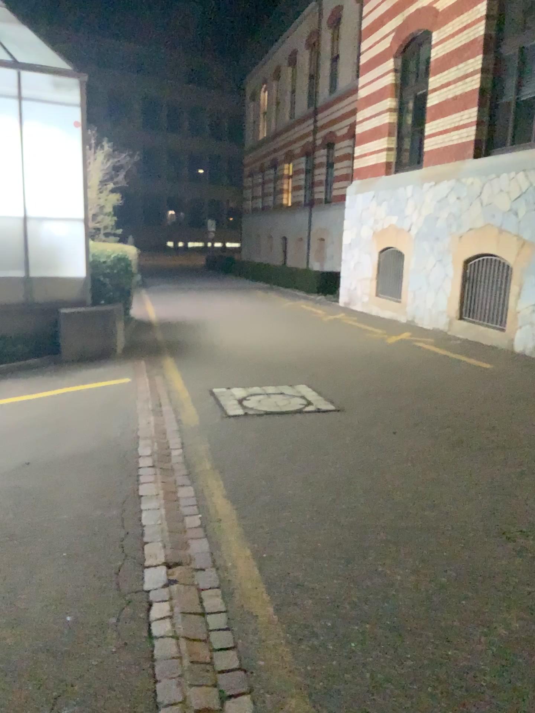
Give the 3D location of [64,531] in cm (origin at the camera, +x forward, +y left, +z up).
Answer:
(310, 106, -96)

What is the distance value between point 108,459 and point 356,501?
171 centimetres

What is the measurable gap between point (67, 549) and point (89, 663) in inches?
34.4

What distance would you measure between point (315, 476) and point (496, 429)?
1.82 m

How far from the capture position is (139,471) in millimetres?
3881

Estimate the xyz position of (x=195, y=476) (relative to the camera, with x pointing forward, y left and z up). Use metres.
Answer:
(3.89, 0.47, -0.83)

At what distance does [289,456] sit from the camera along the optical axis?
4262 mm

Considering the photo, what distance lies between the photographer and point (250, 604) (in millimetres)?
2525

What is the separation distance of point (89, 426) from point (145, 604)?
2501mm

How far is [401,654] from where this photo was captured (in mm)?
2221

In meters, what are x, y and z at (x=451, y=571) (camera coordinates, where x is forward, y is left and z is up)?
(2.79, -0.87, -1.04)

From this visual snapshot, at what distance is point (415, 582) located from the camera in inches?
106

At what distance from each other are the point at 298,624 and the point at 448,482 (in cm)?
179

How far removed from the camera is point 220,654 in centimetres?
221

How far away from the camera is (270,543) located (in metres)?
3.05

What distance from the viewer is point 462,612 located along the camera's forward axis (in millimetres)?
2471

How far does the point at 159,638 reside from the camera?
2.28m
